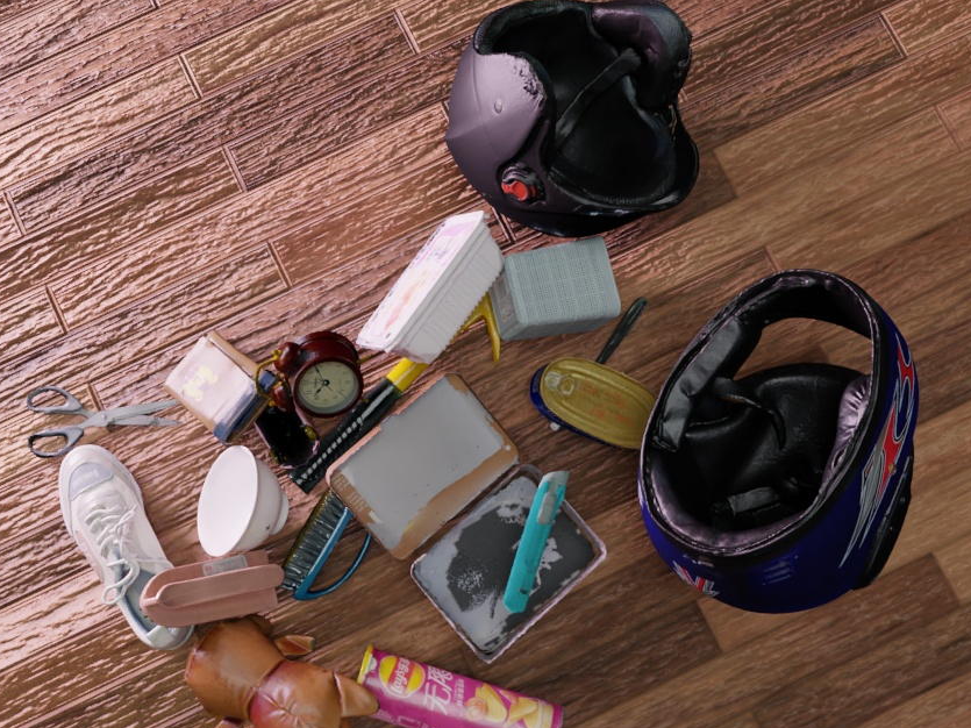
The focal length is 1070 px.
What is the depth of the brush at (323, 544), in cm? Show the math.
Opposite edges: (350, 509), (296, 600)
Real size parallel to the image plane ≈ 11.3 cm
Apparent size = √((350 − 296)² + (600 − 509)²) = 106 px
Depth = focal length × real size / apparent size = 1070 × 11.3 / 106 = 114.1 cm
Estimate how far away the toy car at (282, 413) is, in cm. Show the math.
Opposite edges: (256, 378), (306, 461)
Real size parallel to the image plane ≈ 10.5 cm
Apparent size = √((306 − 256)² + (461 − 378)²) = 97 px
Depth = focal length × real size / apparent size = 1070 × 10.5 / 97 = 115.8 cm
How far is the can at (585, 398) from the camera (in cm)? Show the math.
Opposite edges: (531, 378), (647, 424)
Real size parallel to the image plane ≈ 13.2 cm
Apparent size = √((647 − 531)² + (424 − 378)²) = 125 px
Depth = focal length × real size / apparent size = 1070 × 13.2 / 125 = 113.0 cm
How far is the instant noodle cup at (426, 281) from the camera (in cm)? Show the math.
Opposite edges: (483, 211), (379, 351)
Real size parallel to the image plane ≈ 18.1 cm
Apparent size = √((483 − 379)² + (351 − 211)²) = 174 px
Depth = focal length × real size / apparent size = 1070 × 18.1 / 174 = 111.3 cm
